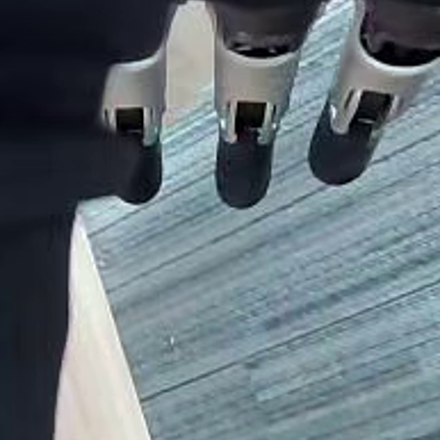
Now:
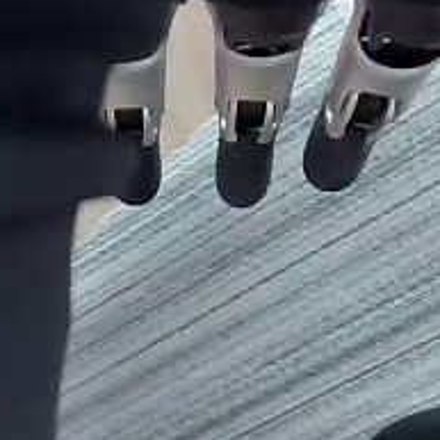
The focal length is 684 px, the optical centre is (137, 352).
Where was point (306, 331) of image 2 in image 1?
[422, 217]
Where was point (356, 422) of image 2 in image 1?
out of view
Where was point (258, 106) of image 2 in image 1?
on the gripper
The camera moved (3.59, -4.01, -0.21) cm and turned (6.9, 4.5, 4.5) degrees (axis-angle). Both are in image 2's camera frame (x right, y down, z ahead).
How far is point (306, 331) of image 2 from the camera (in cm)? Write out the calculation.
Match in image 1: (422, 217)
Lens distortion: small
Corrected for the turn = (422, 217) rotated by (-6.9, -4.5, -4.5) degrees = (349, 285)
Disparity in y = 285 - 331 = -46 px
Pixels from centre = 285 - 352 = -67 px
Depth = (focal length * move down - pixels from centre * move ahead) / disparity = (684 * (-4.01) - (-67) * (-0.21)) / (-46) = (-2742.84 - 14.07) / (-46) = -2756.91 / (-46) = 59.9 cm
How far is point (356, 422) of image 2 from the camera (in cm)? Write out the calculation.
Match in image 1: out of view, so can't triangulate
Depth by eye ~ 56.9 cm
